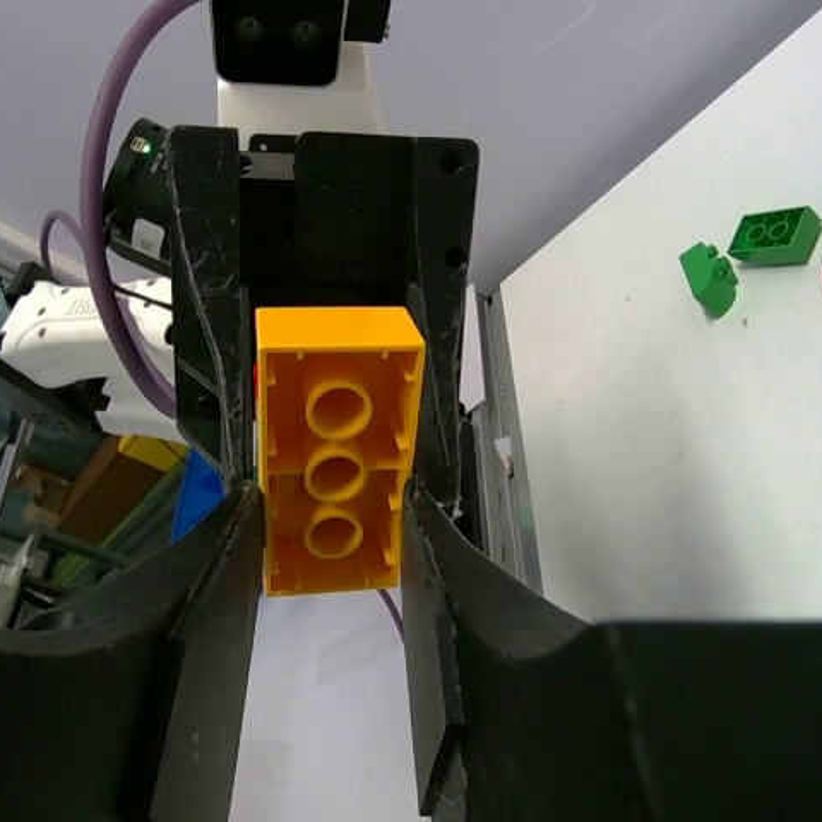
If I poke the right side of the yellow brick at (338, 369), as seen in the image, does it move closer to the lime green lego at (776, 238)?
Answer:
No.
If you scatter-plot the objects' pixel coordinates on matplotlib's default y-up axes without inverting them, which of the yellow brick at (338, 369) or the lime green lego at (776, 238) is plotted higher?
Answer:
The yellow brick.
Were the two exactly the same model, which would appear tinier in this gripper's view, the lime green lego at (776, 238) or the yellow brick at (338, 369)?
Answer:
The lime green lego.
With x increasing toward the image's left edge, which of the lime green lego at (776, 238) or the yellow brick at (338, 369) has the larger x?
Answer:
The yellow brick.
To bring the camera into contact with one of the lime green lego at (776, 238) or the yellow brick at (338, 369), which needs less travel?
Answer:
The yellow brick.
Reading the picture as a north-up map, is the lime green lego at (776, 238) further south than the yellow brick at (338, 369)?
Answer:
No.
